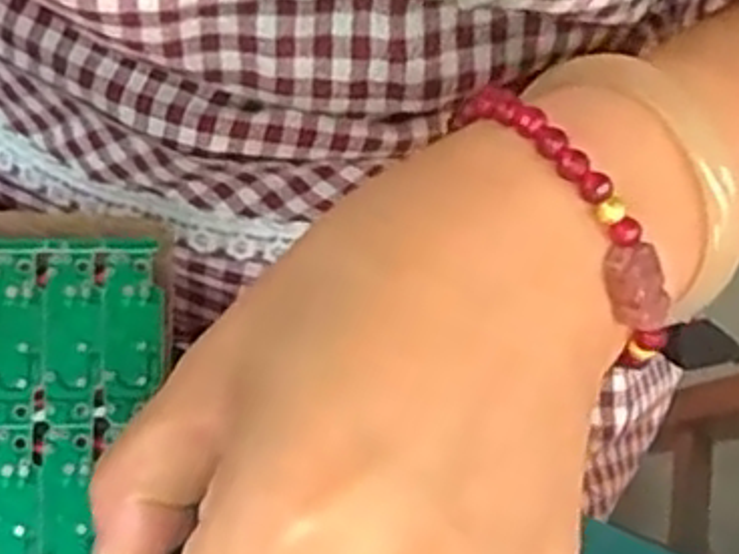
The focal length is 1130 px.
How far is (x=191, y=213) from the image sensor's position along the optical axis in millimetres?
364

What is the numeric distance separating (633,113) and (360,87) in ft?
0.33

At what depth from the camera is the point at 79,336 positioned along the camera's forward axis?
0.870 feet

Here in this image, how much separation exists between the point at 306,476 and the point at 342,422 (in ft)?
0.04

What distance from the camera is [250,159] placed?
343mm

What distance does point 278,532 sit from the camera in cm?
17.7

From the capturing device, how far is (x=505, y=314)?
0.21 m

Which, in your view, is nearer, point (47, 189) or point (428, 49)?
point (428, 49)

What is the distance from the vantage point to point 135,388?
265mm

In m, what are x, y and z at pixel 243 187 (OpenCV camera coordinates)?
(-0.040, -0.028, 0.356)

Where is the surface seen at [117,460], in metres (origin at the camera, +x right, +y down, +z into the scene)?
(-0.050, 0.036, 0.219)

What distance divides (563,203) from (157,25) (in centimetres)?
12.6

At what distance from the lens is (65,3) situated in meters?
0.28

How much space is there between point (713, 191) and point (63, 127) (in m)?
0.21

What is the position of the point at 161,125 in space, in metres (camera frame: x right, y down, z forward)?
(-0.064, -0.046, 0.339)

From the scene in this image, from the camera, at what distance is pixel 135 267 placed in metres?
0.27

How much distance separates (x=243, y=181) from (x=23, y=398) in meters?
0.12

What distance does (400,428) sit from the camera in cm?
18.7

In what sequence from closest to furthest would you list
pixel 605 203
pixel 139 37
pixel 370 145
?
1. pixel 605 203
2. pixel 139 37
3. pixel 370 145

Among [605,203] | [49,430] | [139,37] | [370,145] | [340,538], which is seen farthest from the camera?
[370,145]

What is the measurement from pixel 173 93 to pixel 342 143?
0.05 m

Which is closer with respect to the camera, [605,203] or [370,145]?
[605,203]

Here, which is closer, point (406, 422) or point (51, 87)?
point (406, 422)
